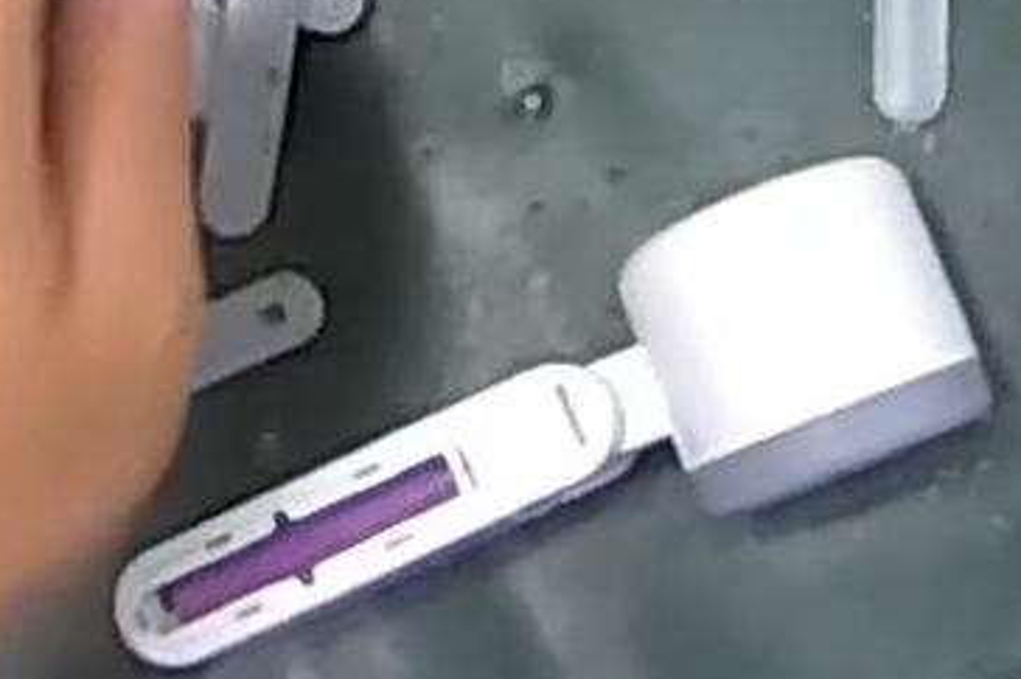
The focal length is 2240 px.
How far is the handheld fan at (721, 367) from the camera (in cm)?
43.5
